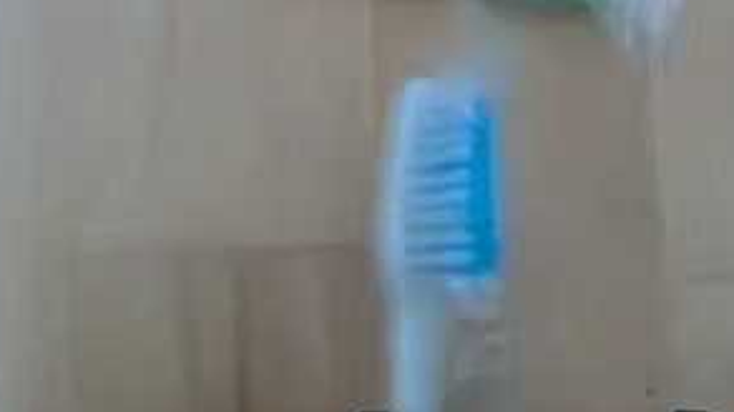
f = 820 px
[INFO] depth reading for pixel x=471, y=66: 4.9 inches.
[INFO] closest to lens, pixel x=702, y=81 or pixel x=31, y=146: Pixel x=31, y=146.
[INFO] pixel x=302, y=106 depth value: 4.7 inches.
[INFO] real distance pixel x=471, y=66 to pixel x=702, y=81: 1.6 inches.
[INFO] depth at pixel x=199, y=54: 4.7 inches.
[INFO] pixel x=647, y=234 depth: 4.9 inches.
